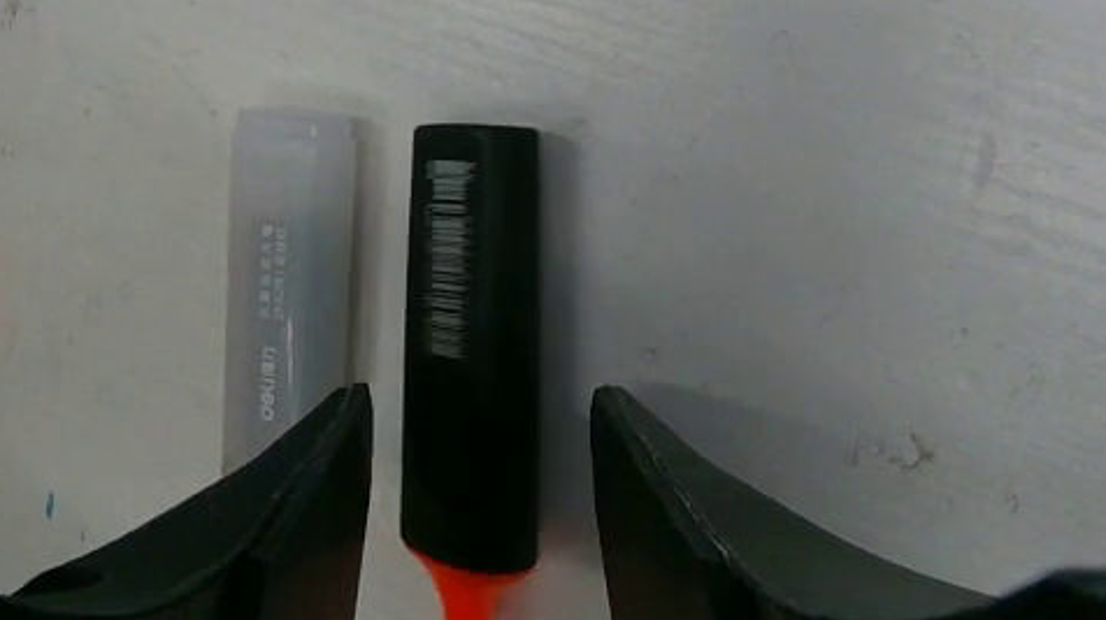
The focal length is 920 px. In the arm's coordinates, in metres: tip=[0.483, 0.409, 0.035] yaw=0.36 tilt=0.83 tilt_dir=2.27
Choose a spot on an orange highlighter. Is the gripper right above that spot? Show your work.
Orange highlighter: at (472, 368)
Where the gripper would land: (481, 357)
Gap right in the picture: about -0.002 m
Gap up in the picture: about -0.002 m
Picture right, in the arm's axes = (cos(yaw), sin(yaw)) = (cos(0.36), sin(0.36)) = (0.936, 0.352)
Picture up, in the arm's axes = (-sin(yaw), cos(yaw)) = (-0.352, 0.936)
Move = gap right * picture right + gap up * picture up = -0.002 * (0.936, 0.352) + (-0.002) * (-0.352, 0.936) = (-0.001, -0.003) m
Target = tip + move = (0.483, 0.409) + (-0.001, -0.003) = (0.482, 0.406) m
Length of the move = sqrt((-0.001)^2 + (-0.003)^2) = 0.003 m
Lined up (within 0.02 m)? 0.003 < 0.02, so yes
